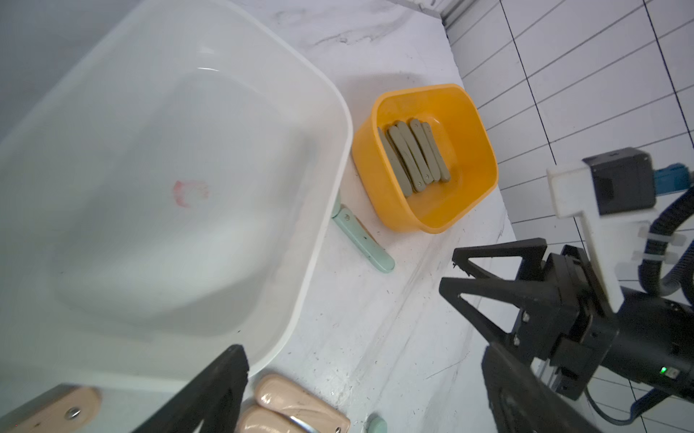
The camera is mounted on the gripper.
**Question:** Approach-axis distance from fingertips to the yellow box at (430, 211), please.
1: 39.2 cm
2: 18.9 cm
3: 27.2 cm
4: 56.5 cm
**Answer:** 3

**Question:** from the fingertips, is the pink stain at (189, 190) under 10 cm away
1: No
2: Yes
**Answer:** 1

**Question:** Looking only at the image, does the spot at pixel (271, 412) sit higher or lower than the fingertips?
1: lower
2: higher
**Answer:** 1

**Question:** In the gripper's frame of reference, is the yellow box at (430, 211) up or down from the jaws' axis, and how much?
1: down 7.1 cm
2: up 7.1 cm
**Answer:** 1

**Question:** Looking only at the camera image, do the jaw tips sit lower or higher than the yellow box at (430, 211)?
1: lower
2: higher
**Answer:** 1

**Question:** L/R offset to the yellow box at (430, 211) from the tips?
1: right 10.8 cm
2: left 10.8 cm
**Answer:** 1

